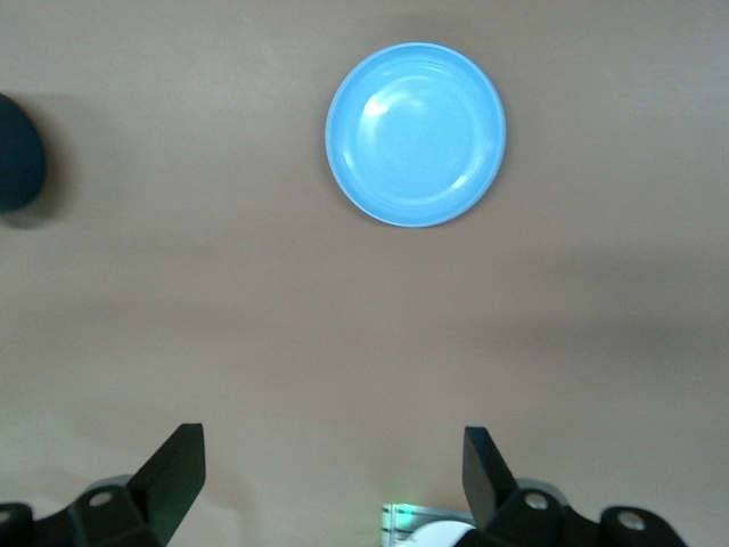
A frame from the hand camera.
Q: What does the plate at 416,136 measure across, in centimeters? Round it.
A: 20 cm.
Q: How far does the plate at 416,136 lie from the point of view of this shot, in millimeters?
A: 511 mm.
